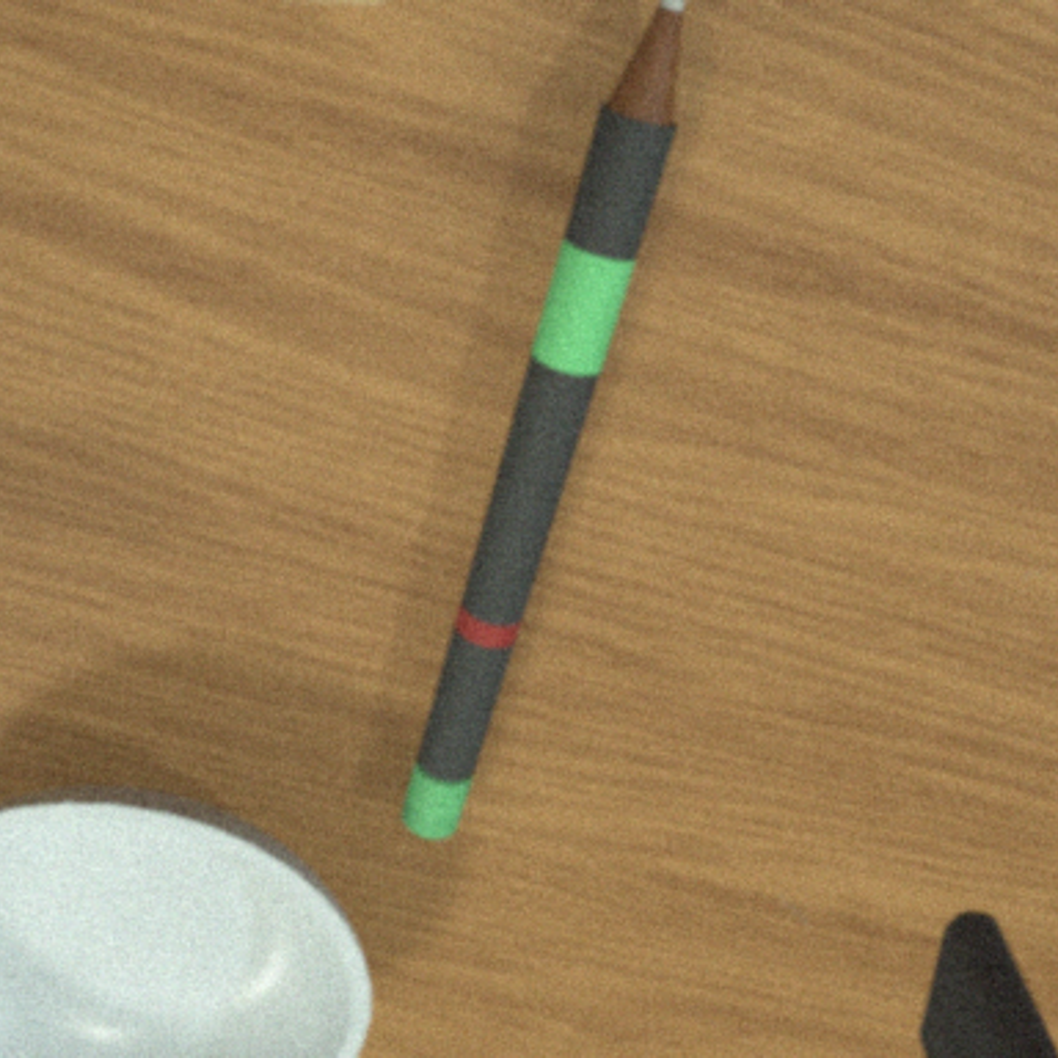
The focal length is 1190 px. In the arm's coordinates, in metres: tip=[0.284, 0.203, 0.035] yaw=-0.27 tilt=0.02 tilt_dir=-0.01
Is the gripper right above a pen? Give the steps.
Pen: at (549, 417)
Where the gripper would land: (433, 572)
Offset right in the image ≈ 0.016 m
Offset up in the image ≈ 0.029 m
Image right, in the arm's axes = (cos(yaw), sin(yaw)) = (cos(-0.27), sin(-0.27)) = (0.964, -0.267)
Image up, in the arm's axes = (-sin(yaw), cos(yaw)) = (0.267, 0.964)
Move = offset right × image right + offset up × image up = 0.016 × (0.964, -0.267) + 0.029 × (0.267, 0.964) = (0.023, 0.024) m
Target = tip + move = (0.284, 0.203) + (0.023, 0.024) = (0.307, 0.227) m
Distance to move = √(0.023² + 0.024²) = 0.033 m
Lined up (within 0.02 m)? 0.033 ≥ 0.02, so no
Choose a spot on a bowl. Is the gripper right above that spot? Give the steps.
Bowl: at (114, 935)
Where the gripper would land: (433, 572)
Offset right in the image ≈ -0.059 m
Offset up in the image ≈ -0.071 m
Image right, in the arm's axes = (cos(yaw), sin(yaw)) = (cos(-0.27), sin(-0.27)) = (0.964, -0.267)
Image up, in the arm's axes = (-sin(yaw), cos(yaw)) = (0.267, 0.964)
Move = offset right × image right + offset up × image up = -0.059 × (0.964, -0.267) + (-0.071) × (0.267, 0.964) = (-0.076, -0.053) m
Target = tip + move = (0.284, 0.203) + (-0.076, -0.053) = (0.208, 0.150) m
Distance to move = √((-0.076)² + (-0.053)²) = 0.093 m
Lined up (within 0.02 m)? 0.093 ≥ 0.02, so no
